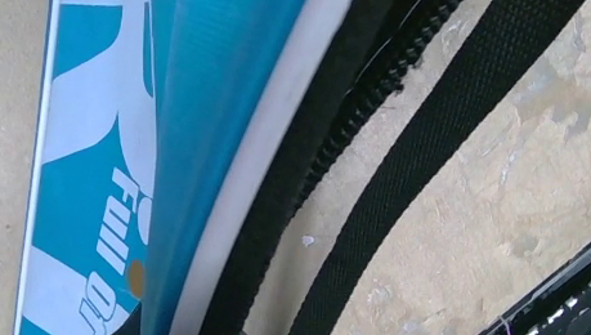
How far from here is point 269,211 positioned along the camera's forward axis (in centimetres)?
6.2

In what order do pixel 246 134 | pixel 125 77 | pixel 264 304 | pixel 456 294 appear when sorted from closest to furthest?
pixel 246 134
pixel 125 77
pixel 264 304
pixel 456 294

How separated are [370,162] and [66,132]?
0.421 feet

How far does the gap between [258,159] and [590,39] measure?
0.841 feet

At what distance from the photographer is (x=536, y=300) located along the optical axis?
285 mm

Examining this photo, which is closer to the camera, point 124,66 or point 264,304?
point 124,66

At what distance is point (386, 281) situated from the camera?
26.1 centimetres

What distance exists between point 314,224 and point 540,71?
4.80 inches

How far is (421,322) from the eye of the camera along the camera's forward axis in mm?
270

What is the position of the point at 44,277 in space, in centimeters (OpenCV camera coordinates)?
(-10.1, 4.4, 20.9)

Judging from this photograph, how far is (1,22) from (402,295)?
0.681ft

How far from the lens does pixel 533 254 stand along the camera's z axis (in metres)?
0.281

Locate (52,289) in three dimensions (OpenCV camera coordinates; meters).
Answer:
(-0.096, 0.048, 0.206)

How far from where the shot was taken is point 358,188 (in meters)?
0.250

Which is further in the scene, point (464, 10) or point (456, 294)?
point (456, 294)

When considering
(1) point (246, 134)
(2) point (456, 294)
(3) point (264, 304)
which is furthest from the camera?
(2) point (456, 294)

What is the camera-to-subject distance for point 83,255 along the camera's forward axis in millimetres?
194

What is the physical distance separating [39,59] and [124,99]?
44 mm

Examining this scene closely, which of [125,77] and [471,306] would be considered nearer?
[125,77]

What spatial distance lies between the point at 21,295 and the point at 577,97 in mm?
262

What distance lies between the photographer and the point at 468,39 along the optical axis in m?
0.245

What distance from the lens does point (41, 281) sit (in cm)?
20.9

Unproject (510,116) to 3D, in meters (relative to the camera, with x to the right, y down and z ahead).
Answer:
(0.095, -0.022, 0.264)
